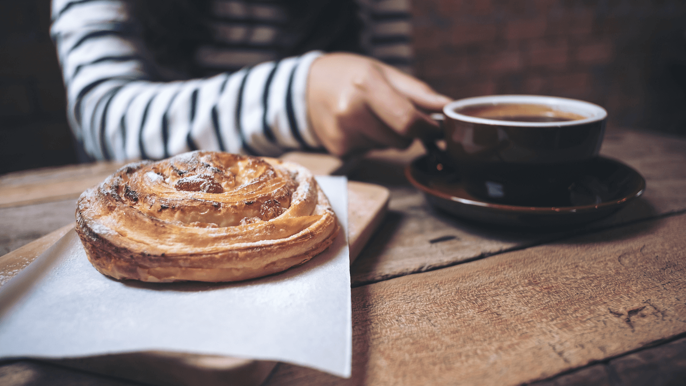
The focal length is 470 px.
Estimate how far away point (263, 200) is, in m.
0.24
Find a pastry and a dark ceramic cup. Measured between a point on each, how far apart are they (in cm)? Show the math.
Pastry: pixel (204, 219), depth ≈ 22.4 cm
Dark ceramic cup: pixel (523, 146), depth ≈ 26.2 cm
Offset in the image plane ≈ 17.1 cm
Depth offset = 26.2 − 22.4 = 3.8 cm
Straight-line distance = √(offset in the image plane² + depth offset²) = √(17.1² + 3.8²) = 17.5 cm
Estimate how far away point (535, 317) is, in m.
0.20
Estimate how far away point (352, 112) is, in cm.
35.7
